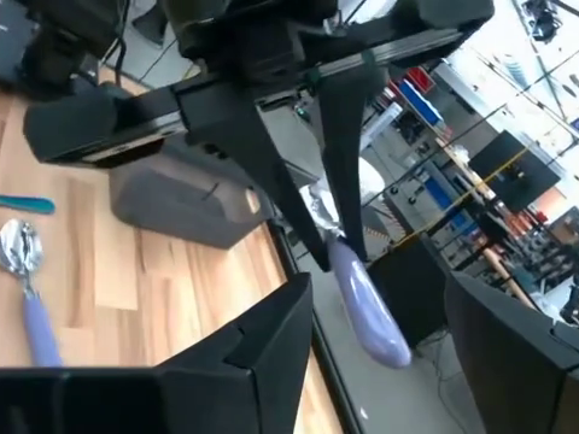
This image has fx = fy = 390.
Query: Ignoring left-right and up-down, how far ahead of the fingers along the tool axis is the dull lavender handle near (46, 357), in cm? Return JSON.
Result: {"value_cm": 15.6}
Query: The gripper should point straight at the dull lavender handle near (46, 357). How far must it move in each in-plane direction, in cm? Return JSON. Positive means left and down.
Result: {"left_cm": 25.2, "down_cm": 15.7}
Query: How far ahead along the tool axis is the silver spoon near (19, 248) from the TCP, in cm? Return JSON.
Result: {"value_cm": 21.5}
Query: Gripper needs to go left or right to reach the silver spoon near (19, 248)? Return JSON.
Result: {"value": "left"}
